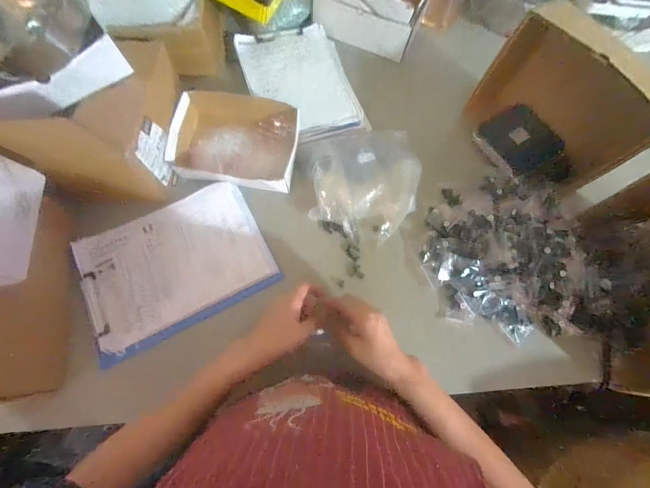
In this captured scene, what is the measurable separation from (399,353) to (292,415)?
7.06 inches

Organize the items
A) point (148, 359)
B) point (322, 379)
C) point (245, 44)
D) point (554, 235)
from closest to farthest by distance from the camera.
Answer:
point (322, 379), point (148, 359), point (554, 235), point (245, 44)

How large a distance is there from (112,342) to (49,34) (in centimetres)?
44.4

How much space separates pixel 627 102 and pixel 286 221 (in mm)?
616

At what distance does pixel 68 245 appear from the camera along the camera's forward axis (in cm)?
47.6

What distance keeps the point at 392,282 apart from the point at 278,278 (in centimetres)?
20.7

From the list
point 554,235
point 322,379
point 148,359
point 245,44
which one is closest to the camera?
point 322,379

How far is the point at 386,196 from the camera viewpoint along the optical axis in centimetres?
52.7

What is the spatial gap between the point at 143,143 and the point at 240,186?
0.550 ft

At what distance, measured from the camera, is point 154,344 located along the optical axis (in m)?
0.46

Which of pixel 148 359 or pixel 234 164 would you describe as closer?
pixel 148 359

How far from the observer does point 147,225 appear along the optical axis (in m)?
0.53

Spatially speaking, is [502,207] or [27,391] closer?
[27,391]

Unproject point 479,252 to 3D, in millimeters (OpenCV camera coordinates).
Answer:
(270, 15, 497)

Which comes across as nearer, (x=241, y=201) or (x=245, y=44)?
(x=241, y=201)

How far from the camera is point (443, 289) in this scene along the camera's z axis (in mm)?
506

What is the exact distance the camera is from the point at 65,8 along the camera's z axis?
0.39 metres

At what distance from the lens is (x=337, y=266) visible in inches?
20.58

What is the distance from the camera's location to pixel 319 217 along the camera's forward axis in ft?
1.75

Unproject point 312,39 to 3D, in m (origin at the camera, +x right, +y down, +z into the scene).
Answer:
(-0.031, -0.497, 0.691)

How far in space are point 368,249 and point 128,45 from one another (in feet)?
1.72

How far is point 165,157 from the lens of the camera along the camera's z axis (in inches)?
20.21

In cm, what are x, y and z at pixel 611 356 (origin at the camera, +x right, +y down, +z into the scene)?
(48.1, 18.9, 47.6)
